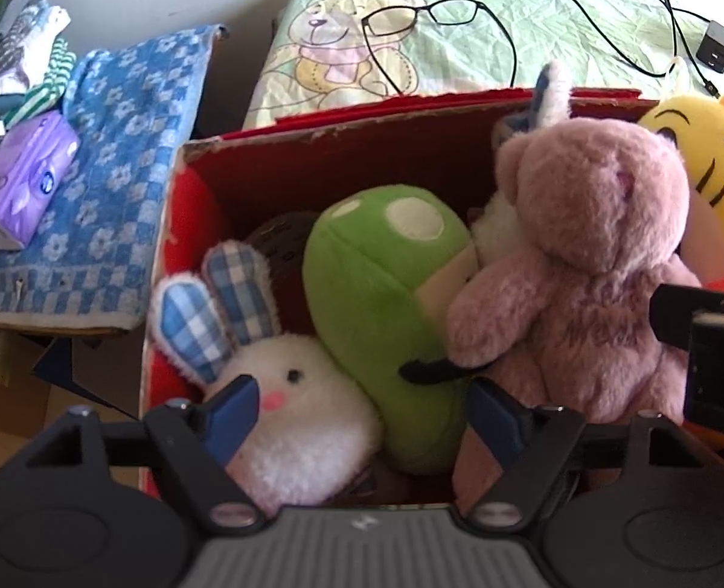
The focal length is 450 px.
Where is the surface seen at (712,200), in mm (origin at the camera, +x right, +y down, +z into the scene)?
(139, -35, 135)

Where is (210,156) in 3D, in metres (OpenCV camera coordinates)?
(-0.074, -0.066, 0.202)

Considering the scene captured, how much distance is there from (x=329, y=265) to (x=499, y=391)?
8.0cm

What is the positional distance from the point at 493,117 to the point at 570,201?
3.56 inches

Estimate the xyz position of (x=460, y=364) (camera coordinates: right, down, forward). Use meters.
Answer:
(0.032, 0.023, 0.144)

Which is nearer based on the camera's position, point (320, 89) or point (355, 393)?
point (355, 393)

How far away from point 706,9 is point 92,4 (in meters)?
0.923

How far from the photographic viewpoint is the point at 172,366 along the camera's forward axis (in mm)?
171

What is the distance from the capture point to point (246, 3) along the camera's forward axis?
1.756ft

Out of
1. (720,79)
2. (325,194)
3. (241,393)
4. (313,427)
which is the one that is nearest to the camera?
(241,393)

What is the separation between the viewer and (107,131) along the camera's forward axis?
0.436m

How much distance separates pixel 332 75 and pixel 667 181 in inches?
13.85

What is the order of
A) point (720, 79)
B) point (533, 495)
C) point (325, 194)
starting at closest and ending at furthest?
1. point (533, 495)
2. point (325, 194)
3. point (720, 79)

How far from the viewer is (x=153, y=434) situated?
83 mm

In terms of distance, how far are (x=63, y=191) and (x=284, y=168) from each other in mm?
361

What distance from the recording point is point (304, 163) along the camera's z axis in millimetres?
213

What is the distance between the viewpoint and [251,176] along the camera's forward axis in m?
0.221

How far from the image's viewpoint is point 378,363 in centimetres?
16.9

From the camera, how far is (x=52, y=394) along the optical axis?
1130mm

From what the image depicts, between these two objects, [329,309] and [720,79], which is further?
[720,79]

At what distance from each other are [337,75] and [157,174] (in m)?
0.197

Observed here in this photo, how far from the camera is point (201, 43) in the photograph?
468 millimetres

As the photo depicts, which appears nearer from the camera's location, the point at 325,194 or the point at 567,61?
the point at 325,194
